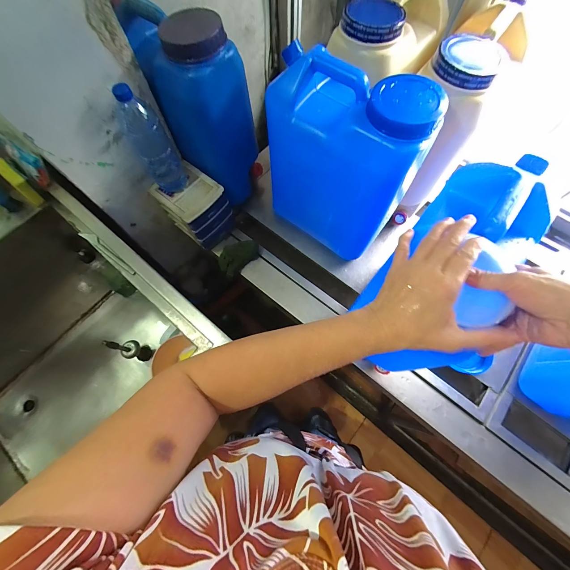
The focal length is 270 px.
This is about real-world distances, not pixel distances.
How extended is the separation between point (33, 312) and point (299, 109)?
92.8 cm

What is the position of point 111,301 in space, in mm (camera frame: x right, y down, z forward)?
(-632, 61, 968)

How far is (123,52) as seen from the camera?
504 mm

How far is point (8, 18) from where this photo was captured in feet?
1.17

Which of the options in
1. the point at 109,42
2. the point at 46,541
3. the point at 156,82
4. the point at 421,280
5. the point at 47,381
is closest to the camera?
the point at 46,541

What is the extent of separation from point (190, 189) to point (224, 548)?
0.75 metres

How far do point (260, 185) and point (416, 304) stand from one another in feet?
2.65

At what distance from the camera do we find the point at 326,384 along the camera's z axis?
131.3 centimetres

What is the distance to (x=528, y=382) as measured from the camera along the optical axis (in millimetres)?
655

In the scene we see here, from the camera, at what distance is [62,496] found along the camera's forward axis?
0.15 metres

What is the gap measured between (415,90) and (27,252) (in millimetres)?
935

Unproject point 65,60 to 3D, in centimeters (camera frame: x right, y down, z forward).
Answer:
(-36.4, -37.4, 44.2)

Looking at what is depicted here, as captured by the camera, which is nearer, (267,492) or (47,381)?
(267,492)

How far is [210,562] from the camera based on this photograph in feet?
0.46

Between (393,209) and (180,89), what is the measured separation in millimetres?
549

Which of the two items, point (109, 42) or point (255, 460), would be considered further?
point (109, 42)

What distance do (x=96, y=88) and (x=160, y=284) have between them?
390 mm

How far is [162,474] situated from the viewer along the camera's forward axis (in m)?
0.18

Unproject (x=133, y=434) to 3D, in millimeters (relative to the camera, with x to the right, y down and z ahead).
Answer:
(-110, 109, 194)

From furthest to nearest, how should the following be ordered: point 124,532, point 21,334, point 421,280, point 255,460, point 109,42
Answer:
1. point 21,334
2. point 109,42
3. point 421,280
4. point 255,460
5. point 124,532

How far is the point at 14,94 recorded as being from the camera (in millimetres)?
419

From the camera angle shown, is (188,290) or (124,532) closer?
(124,532)

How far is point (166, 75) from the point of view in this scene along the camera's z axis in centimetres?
55.9
